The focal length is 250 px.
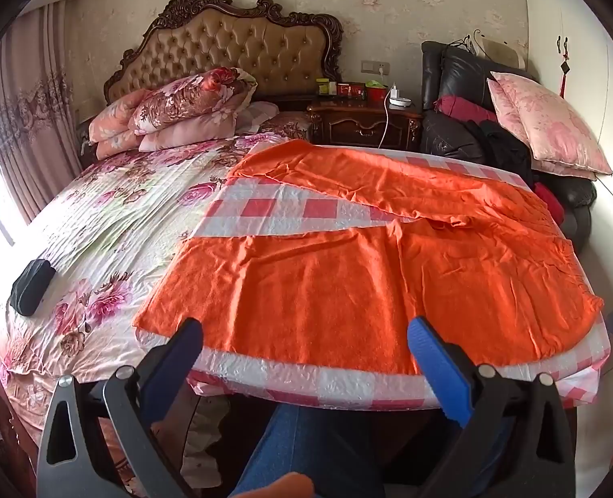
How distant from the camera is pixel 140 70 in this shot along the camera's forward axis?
1.269 metres

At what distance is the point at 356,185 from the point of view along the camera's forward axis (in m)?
0.490

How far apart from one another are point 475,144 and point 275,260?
0.850 m

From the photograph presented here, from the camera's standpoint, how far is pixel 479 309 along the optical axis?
0.273m

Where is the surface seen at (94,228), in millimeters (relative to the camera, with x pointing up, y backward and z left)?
(82, -686, 812)

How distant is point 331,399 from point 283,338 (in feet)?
0.303

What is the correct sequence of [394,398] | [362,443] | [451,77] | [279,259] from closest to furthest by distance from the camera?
[394,398], [362,443], [279,259], [451,77]

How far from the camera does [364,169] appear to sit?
1.763 feet

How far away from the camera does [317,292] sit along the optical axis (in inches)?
12.66

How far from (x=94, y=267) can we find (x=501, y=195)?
42.41 inches

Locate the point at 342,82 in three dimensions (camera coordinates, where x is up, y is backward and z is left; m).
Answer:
(1.006, -1.244, -0.220)

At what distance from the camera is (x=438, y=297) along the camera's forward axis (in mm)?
297

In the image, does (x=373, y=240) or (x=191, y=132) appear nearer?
(x=373, y=240)

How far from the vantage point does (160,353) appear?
7.8 cm

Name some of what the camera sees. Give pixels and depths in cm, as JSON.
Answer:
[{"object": "bed", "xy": [118, 210], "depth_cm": 74.7}, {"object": "nightstand", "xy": [363, 121], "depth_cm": 108.9}, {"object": "headboard", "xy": [235, 45], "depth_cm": 115.9}]

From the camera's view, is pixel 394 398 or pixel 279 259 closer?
pixel 394 398

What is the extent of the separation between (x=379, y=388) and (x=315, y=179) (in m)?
0.415

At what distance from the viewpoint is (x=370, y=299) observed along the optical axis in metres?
0.308
